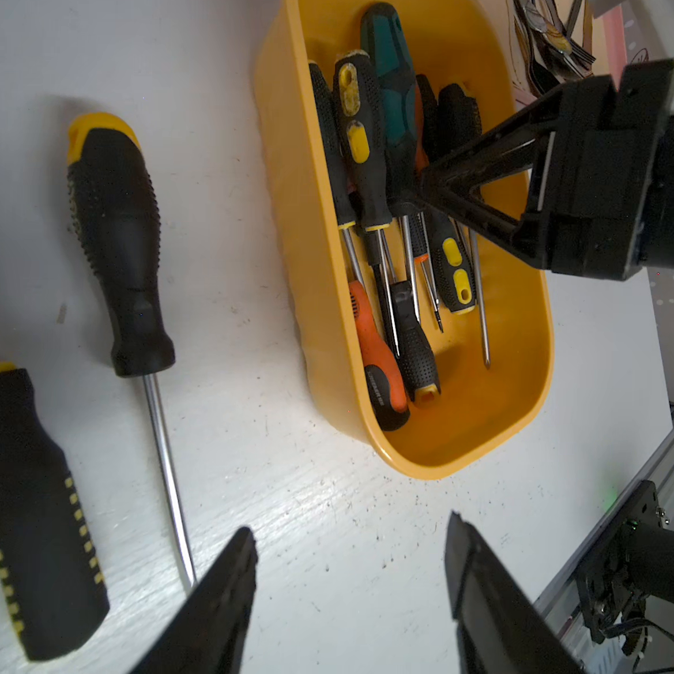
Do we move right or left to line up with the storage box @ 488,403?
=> right
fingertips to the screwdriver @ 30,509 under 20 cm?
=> yes
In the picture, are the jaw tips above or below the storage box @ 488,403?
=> below
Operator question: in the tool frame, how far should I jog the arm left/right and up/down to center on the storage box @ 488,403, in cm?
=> 8.6 cm to the right and 6.6 cm down
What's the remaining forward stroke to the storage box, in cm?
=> around 13.5 cm
